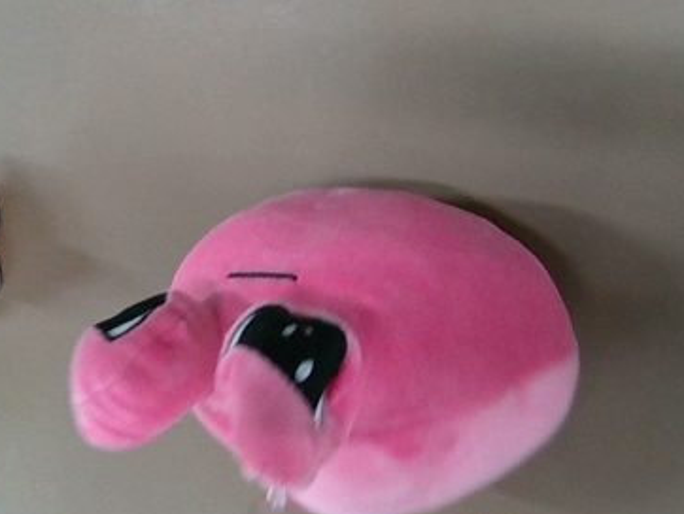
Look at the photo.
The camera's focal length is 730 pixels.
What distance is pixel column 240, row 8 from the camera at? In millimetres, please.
413
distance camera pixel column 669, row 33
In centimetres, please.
30.5
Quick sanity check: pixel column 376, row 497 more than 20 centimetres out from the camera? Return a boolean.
True
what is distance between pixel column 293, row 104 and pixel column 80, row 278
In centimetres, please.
24.1
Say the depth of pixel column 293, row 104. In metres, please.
0.409
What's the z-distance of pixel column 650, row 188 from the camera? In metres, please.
0.321
